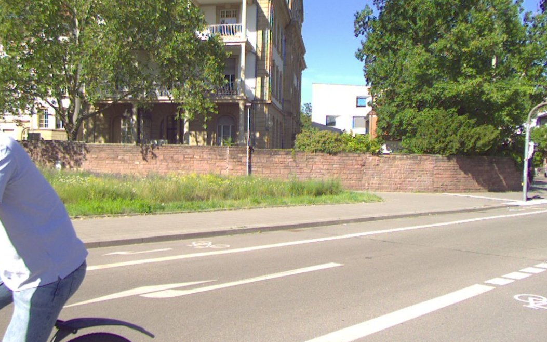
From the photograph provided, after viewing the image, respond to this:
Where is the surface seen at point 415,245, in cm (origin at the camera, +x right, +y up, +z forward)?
(285, -147, 1117)

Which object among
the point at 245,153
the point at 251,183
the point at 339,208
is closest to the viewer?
the point at 339,208

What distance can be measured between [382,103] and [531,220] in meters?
40.8

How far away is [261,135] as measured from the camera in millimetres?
42539

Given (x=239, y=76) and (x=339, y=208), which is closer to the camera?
(x=339, y=208)

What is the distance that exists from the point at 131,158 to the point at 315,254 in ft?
75.6

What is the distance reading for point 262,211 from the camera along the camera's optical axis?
52.0ft

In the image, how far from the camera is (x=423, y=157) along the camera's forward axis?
33.1 m

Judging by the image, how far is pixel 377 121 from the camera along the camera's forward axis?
70.4 m

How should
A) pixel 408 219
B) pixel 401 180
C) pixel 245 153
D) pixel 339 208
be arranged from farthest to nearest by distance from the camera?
pixel 401 180 → pixel 245 153 → pixel 339 208 → pixel 408 219

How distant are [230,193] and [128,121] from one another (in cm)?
2555

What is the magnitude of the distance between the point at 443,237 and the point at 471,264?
12.0 ft

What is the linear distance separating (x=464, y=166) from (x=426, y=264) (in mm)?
27758

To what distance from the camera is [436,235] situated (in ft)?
42.4

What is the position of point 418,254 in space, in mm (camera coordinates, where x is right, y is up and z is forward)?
(2595, -1471, 9924)

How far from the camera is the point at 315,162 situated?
3073cm

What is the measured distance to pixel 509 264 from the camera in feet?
30.2

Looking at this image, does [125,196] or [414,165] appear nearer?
[125,196]

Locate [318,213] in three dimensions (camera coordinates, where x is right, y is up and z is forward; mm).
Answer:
(1344, -1268, 16343)

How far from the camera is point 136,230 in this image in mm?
10889

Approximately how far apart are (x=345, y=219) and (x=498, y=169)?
992 inches

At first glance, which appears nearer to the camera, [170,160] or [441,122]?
[170,160]

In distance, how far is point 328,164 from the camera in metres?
30.9
